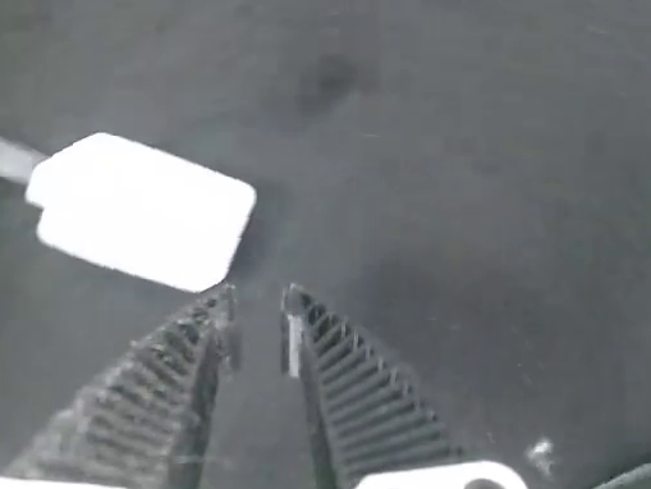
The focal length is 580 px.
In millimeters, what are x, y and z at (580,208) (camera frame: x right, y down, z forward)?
(82, -12, 193)

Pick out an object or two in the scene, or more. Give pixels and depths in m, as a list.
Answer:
- white block [138,213]: 0.155 m

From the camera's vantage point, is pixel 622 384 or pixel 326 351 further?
pixel 622 384

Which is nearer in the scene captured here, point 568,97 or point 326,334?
point 326,334

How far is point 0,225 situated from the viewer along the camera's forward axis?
168mm

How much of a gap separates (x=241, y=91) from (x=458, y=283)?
9.1 centimetres

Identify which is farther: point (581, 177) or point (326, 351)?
point (581, 177)

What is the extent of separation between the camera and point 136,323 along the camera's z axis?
0.175m

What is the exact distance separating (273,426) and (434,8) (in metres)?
0.140

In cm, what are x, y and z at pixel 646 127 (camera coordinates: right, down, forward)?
(10.4, -3.8, 19.5)

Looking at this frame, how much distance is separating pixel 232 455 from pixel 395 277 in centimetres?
7.6

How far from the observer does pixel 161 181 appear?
0.159 metres

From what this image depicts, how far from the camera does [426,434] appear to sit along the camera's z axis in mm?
91

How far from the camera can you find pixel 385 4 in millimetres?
179

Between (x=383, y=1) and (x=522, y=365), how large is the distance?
0.124 m

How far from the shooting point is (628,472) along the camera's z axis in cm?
20.1

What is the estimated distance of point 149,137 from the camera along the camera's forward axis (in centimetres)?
17.2

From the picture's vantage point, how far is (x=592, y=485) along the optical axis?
0.201 metres
